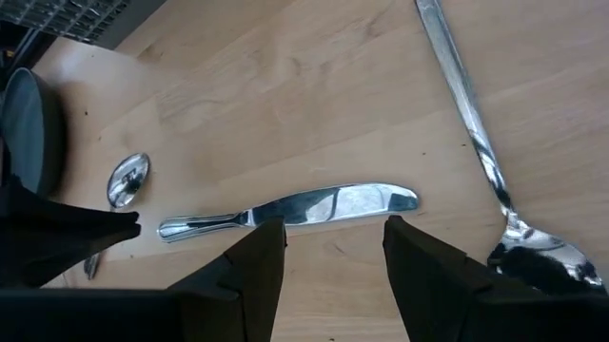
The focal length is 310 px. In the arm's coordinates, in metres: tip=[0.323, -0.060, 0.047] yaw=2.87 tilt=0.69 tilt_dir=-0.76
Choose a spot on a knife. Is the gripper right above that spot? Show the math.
Knife: at (352, 200)
Where the gripper would land: (390, 205)
Error right in the picture ≈ -0.021 m
Error up in the picture ≈ 0.000 m
Picture right, in the arm's axes = (cos(yaw), sin(yaw)) = (cos(2.87), sin(2.87)) = (-0.963, 0.268)
Picture up, in the arm's axes = (-sin(yaw), cos(yaw)) = (-0.268, -0.963)
Move = error right · picture right + error up · picture up = -0.021 · (-0.963, 0.268) + 0.000 · (-0.268, -0.963) = (0.020, -0.006) m
Target = tip + move = (0.323, -0.060) + (0.020, -0.006) = (0.343, -0.066) m
Distance to move = √(0.020² + (-0.006)²) = 0.021 m
Lined up (within 0.02 m)? 0.021 ≥ 0.02, so no
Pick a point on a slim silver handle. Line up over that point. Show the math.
Slim silver handle: at (466, 89)
Where the gripper would land: (390, 205)
Error right in the picture ≈ 0.032 m
Error up in the picture ≈ 0.053 m
Picture right, in the arm's axes = (cos(yaw), sin(yaw)) = (cos(2.87), sin(2.87)) = (-0.963, 0.268)
Picture up, in the arm's axes = (-sin(yaw), cos(yaw)) = (-0.268, -0.963)
Move = error right · picture right + error up · picture up = 0.032 · (-0.963, 0.268) + 0.053 · (-0.268, -0.963) = (-0.045, -0.042) m
Target = tip + move = (0.323, -0.060) + (-0.045, -0.042) = (0.278, -0.102) m
Distance to move = √((-0.045)² + (-0.042)²) = 0.062 m
Lined up already (within 0.02 m)? 0.062 ≥ 0.02, so no
